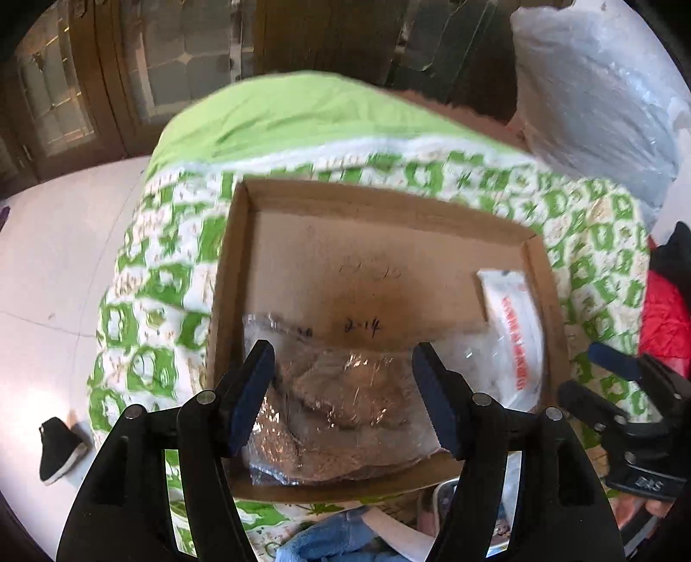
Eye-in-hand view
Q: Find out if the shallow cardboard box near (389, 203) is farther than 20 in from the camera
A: no
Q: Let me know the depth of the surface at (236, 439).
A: roughly 2.6 in
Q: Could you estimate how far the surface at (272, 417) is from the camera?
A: roughly 5.3 in
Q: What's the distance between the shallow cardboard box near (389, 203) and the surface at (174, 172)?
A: roughly 8.6 in
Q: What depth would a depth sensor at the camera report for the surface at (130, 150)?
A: roughly 30.5 in
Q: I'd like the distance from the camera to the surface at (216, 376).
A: roughly 4.9 in
